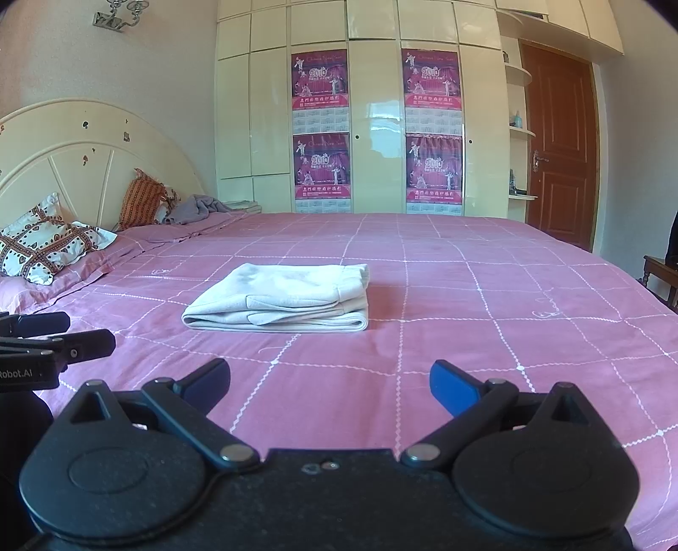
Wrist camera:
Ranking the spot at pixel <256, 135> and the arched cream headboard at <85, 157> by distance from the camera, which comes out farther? the spot at pixel <256, 135>
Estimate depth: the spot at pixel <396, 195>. 2.03 m
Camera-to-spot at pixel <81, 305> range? 0.56 m
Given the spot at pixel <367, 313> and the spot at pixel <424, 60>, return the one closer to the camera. the spot at pixel <367, 313>
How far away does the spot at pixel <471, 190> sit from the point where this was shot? 1.93 m
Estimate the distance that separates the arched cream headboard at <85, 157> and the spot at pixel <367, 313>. 1.34 m
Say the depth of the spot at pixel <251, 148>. 2.06 m
